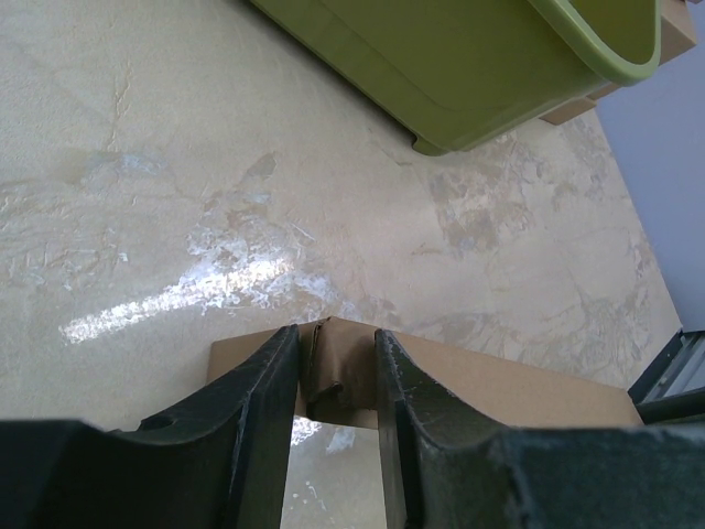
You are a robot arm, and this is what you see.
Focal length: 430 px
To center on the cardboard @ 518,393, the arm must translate right.
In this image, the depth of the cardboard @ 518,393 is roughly 181 millimeters.
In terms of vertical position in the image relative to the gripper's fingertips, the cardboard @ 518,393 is further down.
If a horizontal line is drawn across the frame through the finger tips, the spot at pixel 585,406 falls below it.
